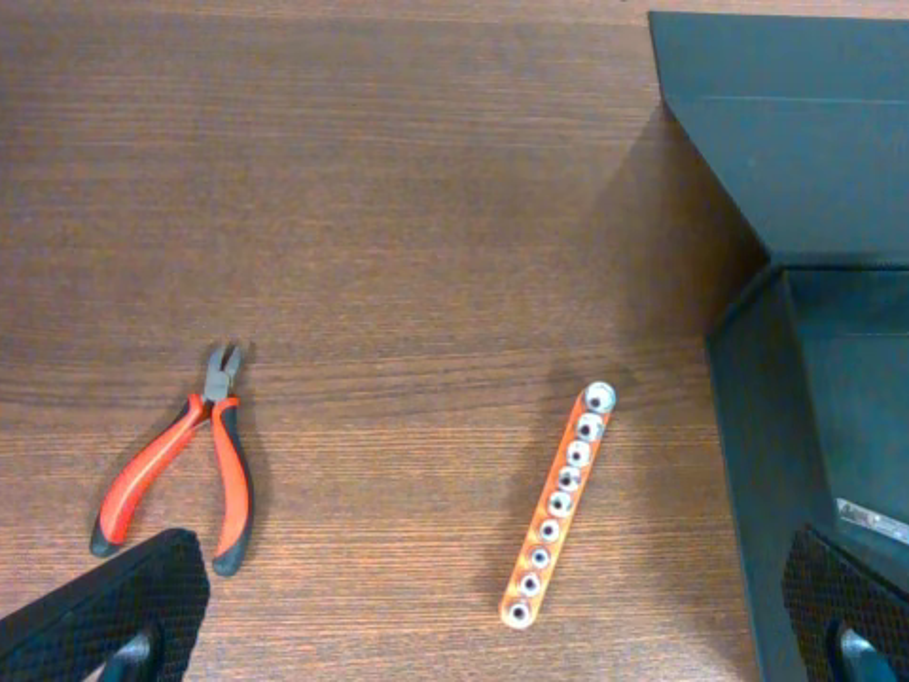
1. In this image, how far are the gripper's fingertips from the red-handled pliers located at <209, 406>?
approximately 0.247 m
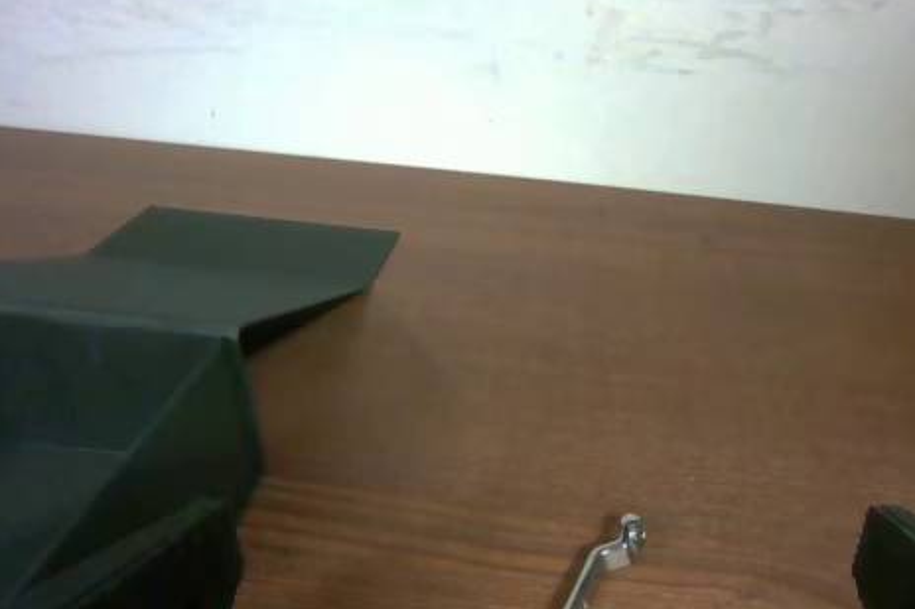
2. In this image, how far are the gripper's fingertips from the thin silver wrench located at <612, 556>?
approximately 0.203 m
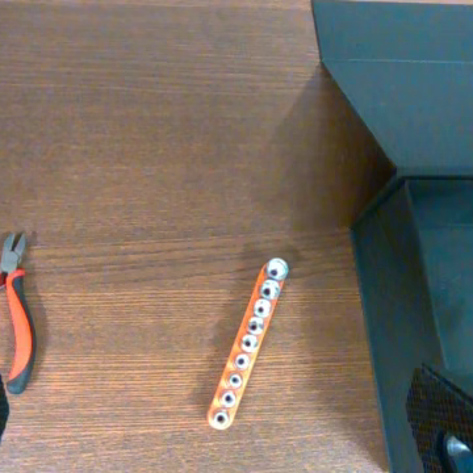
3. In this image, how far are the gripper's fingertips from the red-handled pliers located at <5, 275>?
approximately 0.247 m
